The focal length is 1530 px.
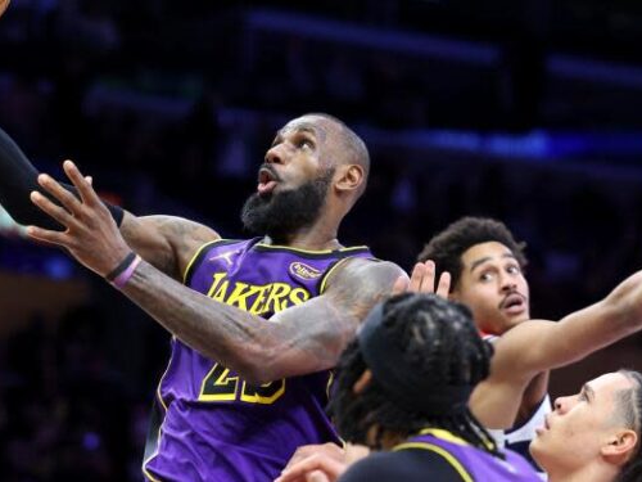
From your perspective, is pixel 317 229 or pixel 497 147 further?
pixel 497 147

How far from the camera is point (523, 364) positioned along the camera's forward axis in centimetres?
548

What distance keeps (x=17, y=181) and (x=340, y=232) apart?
33.0ft

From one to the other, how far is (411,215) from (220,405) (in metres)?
11.0

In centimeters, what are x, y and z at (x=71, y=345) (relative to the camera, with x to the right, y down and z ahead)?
(-226, 94, 1384)

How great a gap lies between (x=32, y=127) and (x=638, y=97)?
10770 millimetres

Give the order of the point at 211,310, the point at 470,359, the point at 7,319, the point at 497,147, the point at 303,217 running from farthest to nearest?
the point at 497,147 → the point at 7,319 → the point at 303,217 → the point at 211,310 → the point at 470,359

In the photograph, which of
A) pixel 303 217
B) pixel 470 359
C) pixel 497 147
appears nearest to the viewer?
pixel 470 359

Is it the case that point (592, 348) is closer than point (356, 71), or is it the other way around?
point (592, 348)

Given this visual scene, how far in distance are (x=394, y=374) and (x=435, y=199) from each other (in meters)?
13.8

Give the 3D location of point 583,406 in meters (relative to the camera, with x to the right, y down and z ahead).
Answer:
(0.89, 0.56, 5.24)

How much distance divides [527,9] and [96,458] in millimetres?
14914

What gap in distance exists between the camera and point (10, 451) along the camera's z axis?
39.5ft

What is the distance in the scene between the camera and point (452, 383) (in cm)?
379

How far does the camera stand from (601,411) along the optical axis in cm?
521

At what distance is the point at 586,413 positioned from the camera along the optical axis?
17.1ft

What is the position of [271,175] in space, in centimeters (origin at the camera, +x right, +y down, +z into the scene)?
(-20, -26, 610)

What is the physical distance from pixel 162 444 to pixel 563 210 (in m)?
13.7

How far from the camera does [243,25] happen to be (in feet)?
67.0

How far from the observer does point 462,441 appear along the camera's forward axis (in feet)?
12.5

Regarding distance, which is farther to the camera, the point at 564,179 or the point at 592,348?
the point at 564,179

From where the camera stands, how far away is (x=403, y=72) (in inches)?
851

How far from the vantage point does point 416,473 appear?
3.61 metres
